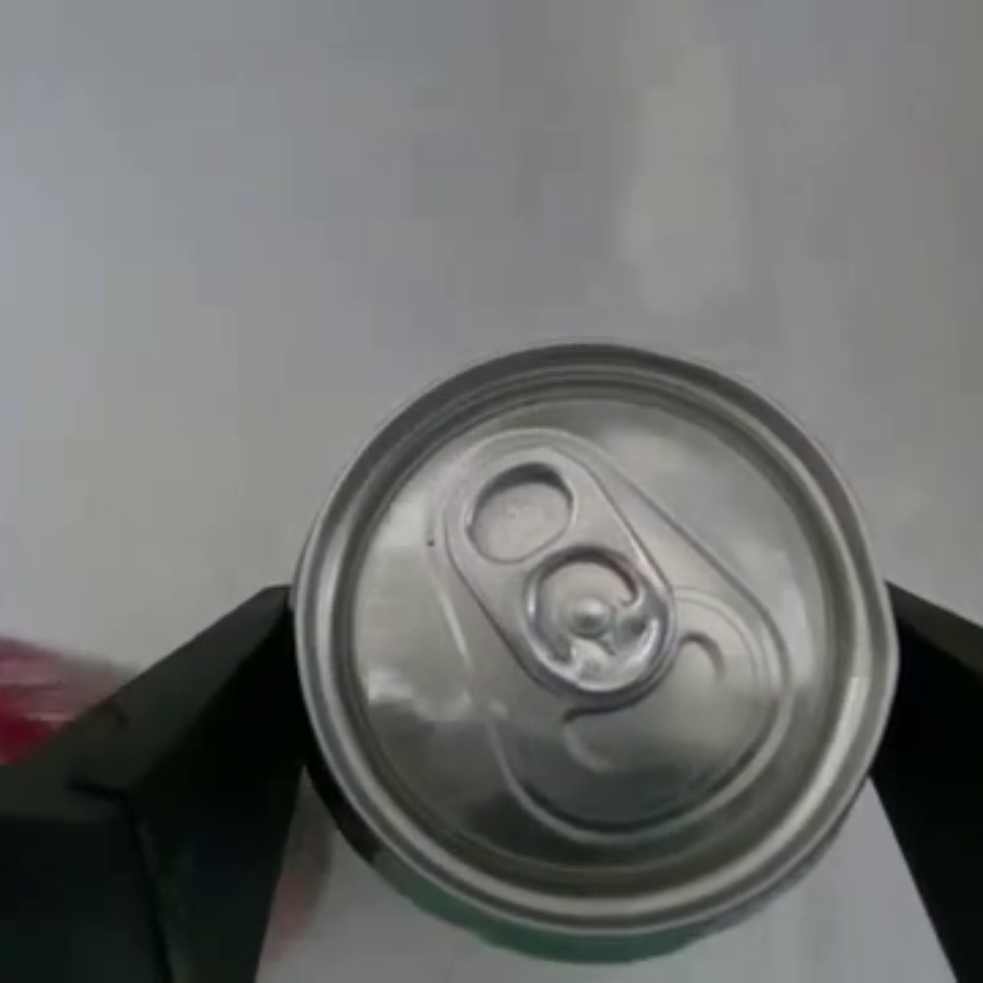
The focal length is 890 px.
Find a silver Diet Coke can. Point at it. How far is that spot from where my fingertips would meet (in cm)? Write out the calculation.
Where the fingertips would meet: at (582, 646), depth: about 10.9 cm
Silver Diet Coke can: at (593, 596), depth: about 8.2 cm
Forward = object depth - fingertip depth = 8.2 - 10.9 = -2.7 cm
Right of the fingertips: about -0.2 cm
Down from the fingertips: about -0.9 cm
Total distance = sqrt(forward^2 + right^2 + down^2) = sqrt((-2.7)^2 + (-0.2)^2 + (-0.9)^2) = 2.9 cm
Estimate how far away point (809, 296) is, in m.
0.23
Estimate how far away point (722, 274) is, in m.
0.24
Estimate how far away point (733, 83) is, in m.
0.26
